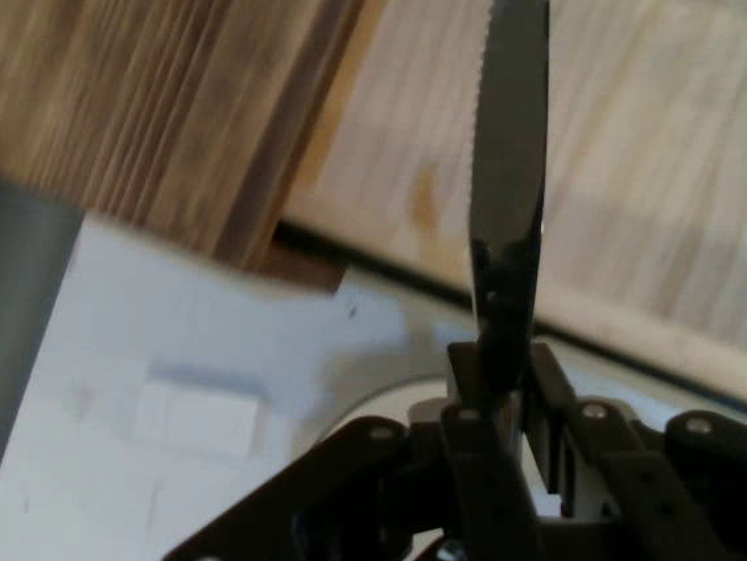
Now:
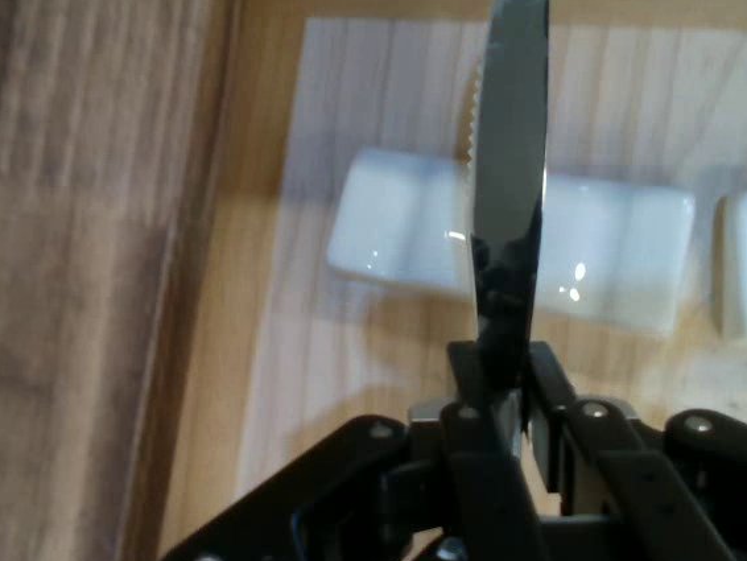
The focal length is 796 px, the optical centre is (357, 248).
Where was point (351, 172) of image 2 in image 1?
out of view
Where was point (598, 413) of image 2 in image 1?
on the gripper
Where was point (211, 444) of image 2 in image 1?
[360, 18]
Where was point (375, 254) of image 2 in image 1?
out of view
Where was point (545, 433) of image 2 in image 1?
on the gripper
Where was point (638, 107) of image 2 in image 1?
out of view
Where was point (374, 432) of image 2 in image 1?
on the gripper
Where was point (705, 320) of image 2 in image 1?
out of view
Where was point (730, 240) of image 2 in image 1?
out of view
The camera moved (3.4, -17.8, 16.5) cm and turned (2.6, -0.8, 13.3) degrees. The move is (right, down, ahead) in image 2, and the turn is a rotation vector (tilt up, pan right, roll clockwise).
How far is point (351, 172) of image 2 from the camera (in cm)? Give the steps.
In image 1: out of view, so can't triangulate
Depth by eye ≈ 26.6 cm
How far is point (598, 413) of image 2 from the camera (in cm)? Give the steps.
In image 1: it moves with the camera, so can't triangulate
Depth by eye ≈ 14.0 cm
